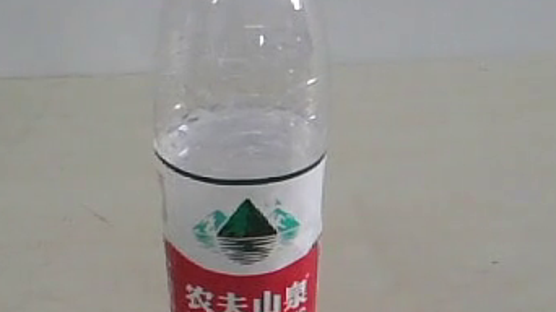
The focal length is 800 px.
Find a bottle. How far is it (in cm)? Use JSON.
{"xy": [239, 78], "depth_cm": 25.9}
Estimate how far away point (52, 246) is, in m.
0.46
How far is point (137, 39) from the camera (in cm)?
64.2
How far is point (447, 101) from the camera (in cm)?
61.9
